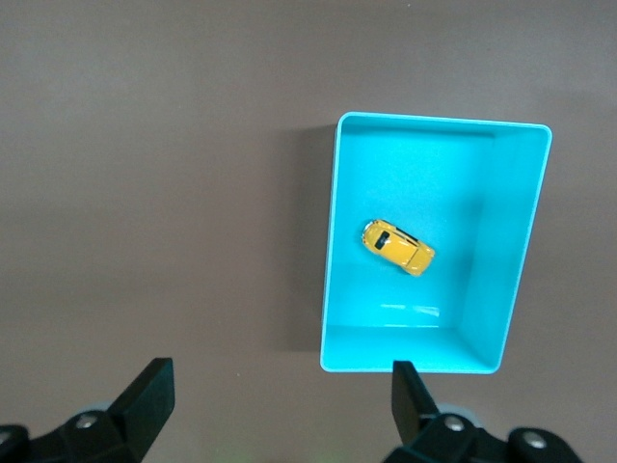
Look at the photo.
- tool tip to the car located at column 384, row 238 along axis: 34 cm.
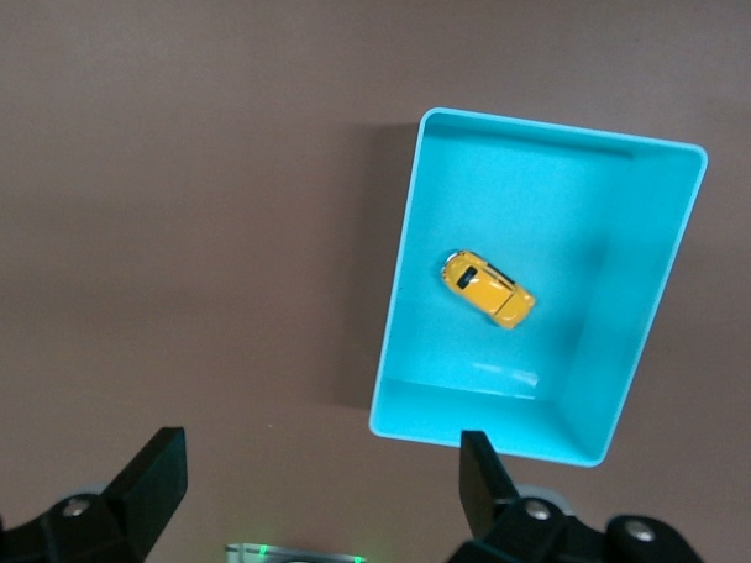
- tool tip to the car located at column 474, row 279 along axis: 33 cm.
